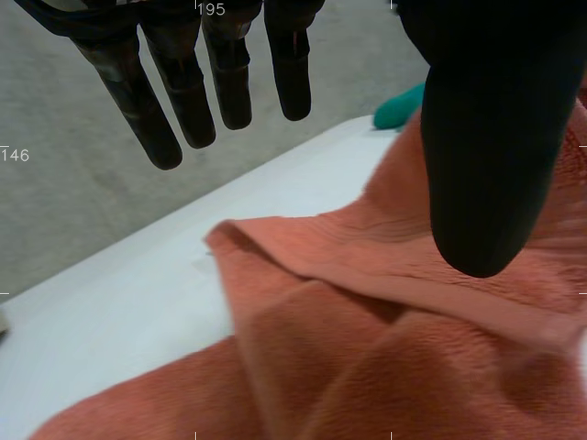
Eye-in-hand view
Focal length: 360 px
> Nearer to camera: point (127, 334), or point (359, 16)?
point (127, 334)
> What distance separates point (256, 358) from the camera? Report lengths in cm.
21.3 cm
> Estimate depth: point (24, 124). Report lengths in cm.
56.4 cm
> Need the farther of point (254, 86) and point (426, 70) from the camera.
point (426, 70)
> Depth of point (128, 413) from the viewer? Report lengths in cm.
20.4 cm
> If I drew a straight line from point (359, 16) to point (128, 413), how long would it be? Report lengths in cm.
105.8 cm
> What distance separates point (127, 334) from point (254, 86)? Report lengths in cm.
63.3 cm
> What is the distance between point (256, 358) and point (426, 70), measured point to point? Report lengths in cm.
121.6 cm
